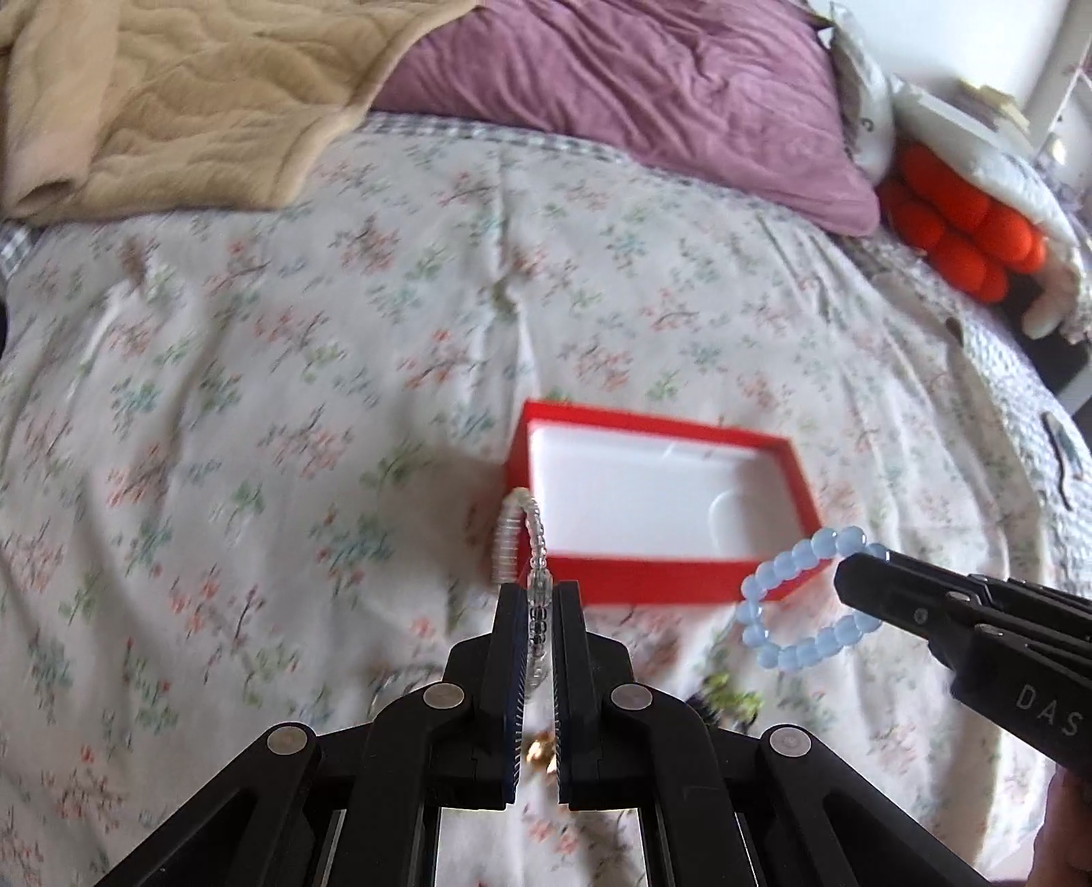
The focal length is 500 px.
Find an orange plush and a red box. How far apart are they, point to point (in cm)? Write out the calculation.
Orange plush: pixel (930, 198), depth ≈ 64.1 cm
Red box: pixel (623, 488), depth ≈ 27.9 cm
Offset in the image plane ≈ 84.8 cm
Depth offset = 64.1 - 27.9 = 36.2 cm
Distance = sqrt(offset in the image plane^2 + depth offset^2) = sqrt(84.8^2 + 36.2^2) = 92.2 cm
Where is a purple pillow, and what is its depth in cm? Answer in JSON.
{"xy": [722, 91], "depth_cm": 55.4}
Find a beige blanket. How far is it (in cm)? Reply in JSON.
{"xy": [183, 115], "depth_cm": 35.8}
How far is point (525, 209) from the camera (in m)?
0.41
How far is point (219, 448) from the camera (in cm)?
26.2
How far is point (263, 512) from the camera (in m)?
0.25
